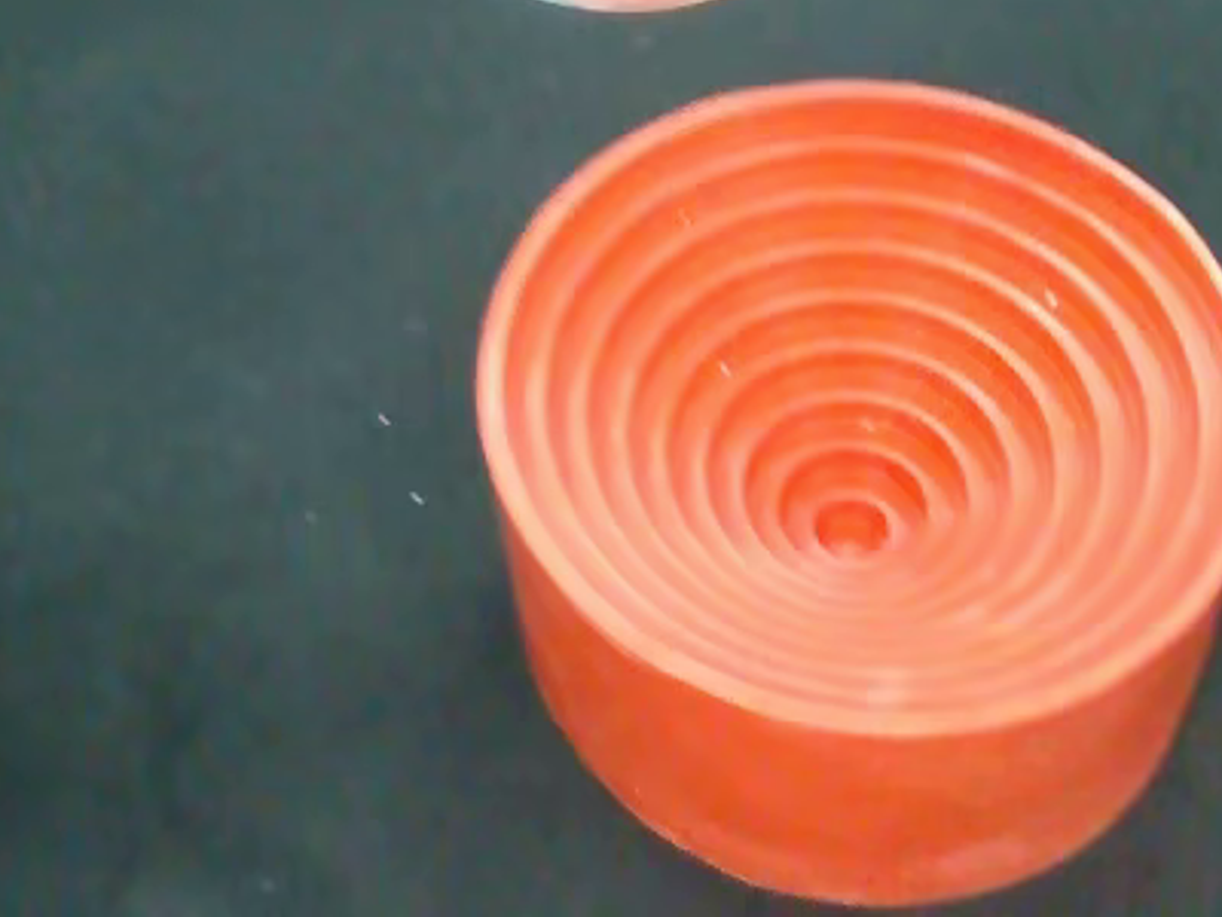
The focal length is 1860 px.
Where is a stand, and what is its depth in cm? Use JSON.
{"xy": [875, 493], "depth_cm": 26.7}
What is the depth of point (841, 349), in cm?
26.6
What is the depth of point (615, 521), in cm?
23.5
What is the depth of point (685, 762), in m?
0.224
